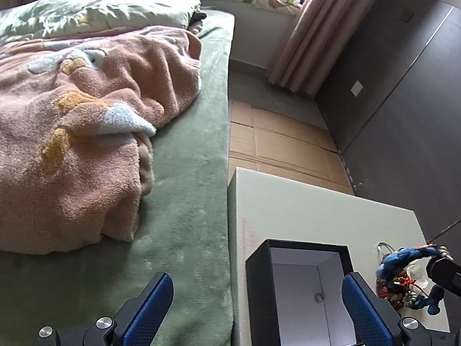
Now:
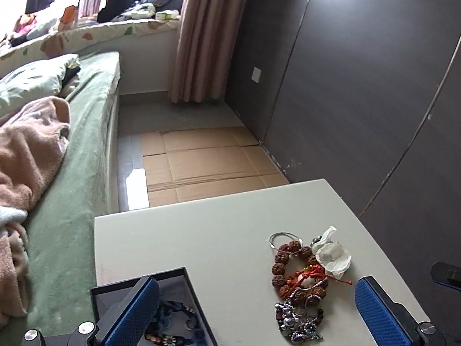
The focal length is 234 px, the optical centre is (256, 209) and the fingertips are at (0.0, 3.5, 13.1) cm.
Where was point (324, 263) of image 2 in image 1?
[411, 279]
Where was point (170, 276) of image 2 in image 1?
[331, 250]
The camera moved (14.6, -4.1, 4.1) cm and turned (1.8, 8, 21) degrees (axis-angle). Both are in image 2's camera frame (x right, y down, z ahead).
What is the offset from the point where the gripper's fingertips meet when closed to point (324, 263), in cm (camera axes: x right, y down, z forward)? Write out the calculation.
Match in image 1: (411, 279)
Lens distortion: too large to triangulate
Depth by eye ≈ 30.5 cm
Right of the camera ≈ 9.3 cm
Down from the camera ≈ 7.4 cm
From the fingertips = (right, down, depth) − fingertips = (9.3, 7.4, 30.5) − (0.0, 3.5, 13.1) = (9.3, 3.9, 17.4) cm
Would closing now pinch that exact spot? no
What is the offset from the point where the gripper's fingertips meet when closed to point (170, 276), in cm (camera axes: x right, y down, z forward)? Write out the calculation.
Match in image 1: (331, 250)
Lens distortion: too large to triangulate
Depth by eye ≈ 21.2 cm
Right of the camera ≈ -8.4 cm
Down from the camera ≈ 6.6 cm
From the fingertips = (right, down, depth) − fingertips = (-8.4, 6.6, 21.2) − (0.0, 3.5, 13.1) = (-8.4, 3.1, 8.1) cm
Would closing now pinch that exact spot? no
